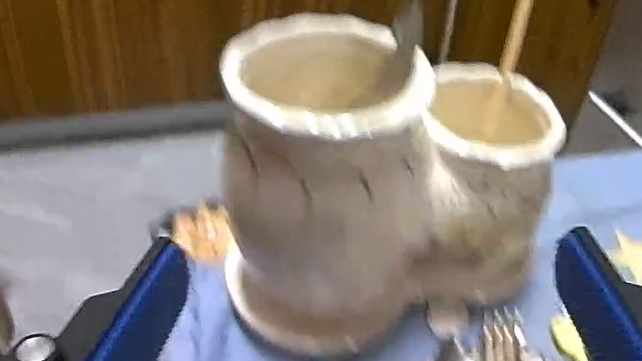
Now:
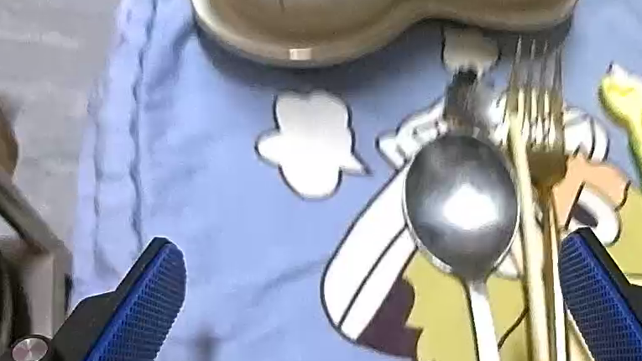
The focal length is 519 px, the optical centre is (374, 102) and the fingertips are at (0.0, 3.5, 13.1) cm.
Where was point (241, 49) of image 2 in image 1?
[277, 342]
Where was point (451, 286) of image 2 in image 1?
out of view
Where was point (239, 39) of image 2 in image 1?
[274, 332]
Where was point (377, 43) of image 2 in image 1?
[378, 325]
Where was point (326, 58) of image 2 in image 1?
[342, 344]
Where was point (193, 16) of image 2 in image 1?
[232, 308]
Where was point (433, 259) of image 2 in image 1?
out of view
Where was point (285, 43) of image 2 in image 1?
[309, 334]
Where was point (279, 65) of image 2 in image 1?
[306, 352]
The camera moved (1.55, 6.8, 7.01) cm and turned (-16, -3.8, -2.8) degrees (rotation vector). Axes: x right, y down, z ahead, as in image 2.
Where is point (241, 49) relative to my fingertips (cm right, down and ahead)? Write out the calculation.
Match in image 1: (277, 342)
Lens distortion: too large to triangulate
Estimated depth ≈ 19.3 cm
Right of the camera ≈ -5.1 cm
Down from the camera ≈ -2.0 cm
Offset = (right, down, depth) − fingertips = (-5.1, -2.0, 19.3) − (0.0, 3.5, 13.1) = (-5.1, -5.5, 6.2) cm
Between the fingers? no
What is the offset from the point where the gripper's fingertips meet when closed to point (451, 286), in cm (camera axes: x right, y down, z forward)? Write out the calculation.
Match in image 1: out of view, so can't triangulate
Estimated depth ≈ 16.1 cm
Right of the camera ≈ 2.5 cm
Down from the camera ≈ 6.0 cm
Offset = (right, down, depth) − fingertips = (2.5, 6.0, 16.1) − (0.0, 3.5, 13.1) = (2.5, 2.5, 3.0) cm
Between the fingers? no
